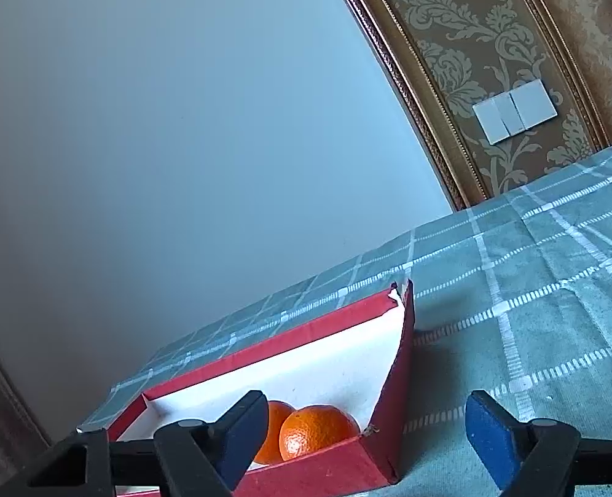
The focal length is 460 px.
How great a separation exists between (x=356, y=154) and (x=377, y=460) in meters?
0.80

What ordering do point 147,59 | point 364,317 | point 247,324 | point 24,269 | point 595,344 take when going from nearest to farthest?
point 595,344
point 364,317
point 247,324
point 147,59
point 24,269

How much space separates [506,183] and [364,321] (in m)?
0.64

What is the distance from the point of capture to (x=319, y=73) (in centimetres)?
91.4

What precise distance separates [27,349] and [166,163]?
0.63 metres

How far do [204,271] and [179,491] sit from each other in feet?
3.16

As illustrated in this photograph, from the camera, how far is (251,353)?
42.7 cm

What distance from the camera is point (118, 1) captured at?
3.039ft

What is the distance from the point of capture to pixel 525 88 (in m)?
0.84

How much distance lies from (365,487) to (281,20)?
925 millimetres

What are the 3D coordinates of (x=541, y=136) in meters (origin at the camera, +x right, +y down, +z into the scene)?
(0.481, -0.246, 0.853)

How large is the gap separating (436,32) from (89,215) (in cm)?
86.3

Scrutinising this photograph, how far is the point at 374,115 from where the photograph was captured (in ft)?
3.02

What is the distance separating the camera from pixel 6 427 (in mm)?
1000

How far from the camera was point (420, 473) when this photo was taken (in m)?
0.20

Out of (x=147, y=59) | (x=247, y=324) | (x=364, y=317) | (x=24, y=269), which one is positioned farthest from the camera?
(x=24, y=269)

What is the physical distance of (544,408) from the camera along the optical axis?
7.37 inches

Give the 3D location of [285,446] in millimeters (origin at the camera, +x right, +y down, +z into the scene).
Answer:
(-13, 102, 223)

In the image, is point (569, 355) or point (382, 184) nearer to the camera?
point (569, 355)

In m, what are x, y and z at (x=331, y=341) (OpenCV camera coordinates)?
(0.021, 0.081, 0.393)

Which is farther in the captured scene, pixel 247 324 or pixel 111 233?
pixel 111 233

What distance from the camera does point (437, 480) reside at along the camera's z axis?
0.612 feet

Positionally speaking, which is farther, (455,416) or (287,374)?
(287,374)
